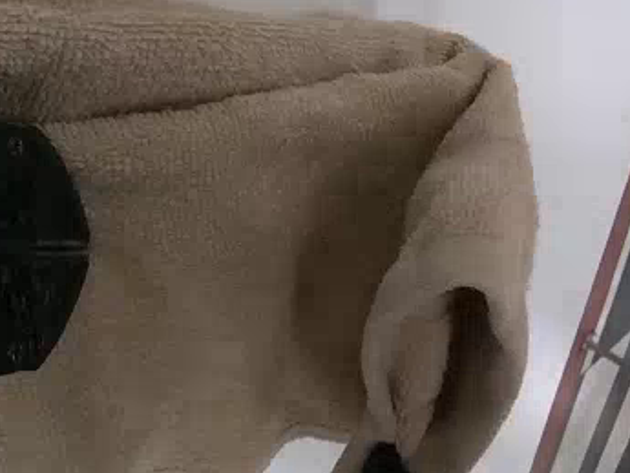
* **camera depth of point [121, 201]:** 0.223 meters
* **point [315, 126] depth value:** 0.251 meters
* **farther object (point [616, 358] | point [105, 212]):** point [616, 358]
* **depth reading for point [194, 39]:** 0.213 meters
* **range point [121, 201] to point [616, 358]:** 3.564 meters
